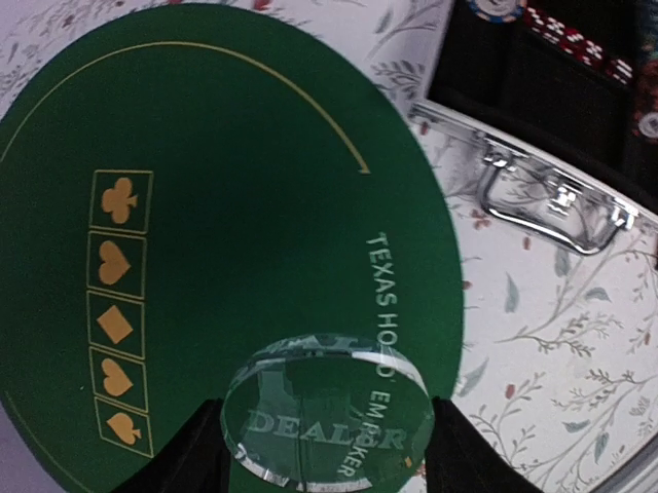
> Depth reading at the surface at 373,85, in cm? Answer in JSON.
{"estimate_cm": 20.0}
> Depth to the surface at 236,244, please. Use cm. Answer in JSON.
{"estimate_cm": 21.0}
> How far is the surface at 496,49 from where the picture was taken, in cm? Answer in JSON.
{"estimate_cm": 18.2}
